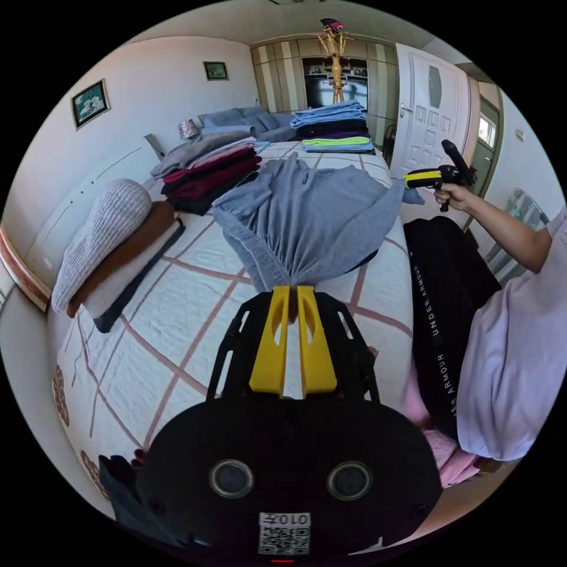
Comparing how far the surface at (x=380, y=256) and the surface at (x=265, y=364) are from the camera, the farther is the surface at (x=380, y=256).
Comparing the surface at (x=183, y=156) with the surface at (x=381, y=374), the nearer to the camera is the surface at (x=381, y=374).
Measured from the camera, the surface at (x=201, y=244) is 40.5 centimetres away.
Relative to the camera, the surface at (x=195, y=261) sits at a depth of 37.1 centimetres.
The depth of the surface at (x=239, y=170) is 53.2 centimetres.
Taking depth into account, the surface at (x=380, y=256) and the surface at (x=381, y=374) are 23.6 centimetres apart.
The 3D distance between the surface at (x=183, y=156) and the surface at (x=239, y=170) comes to 23.4 centimetres.
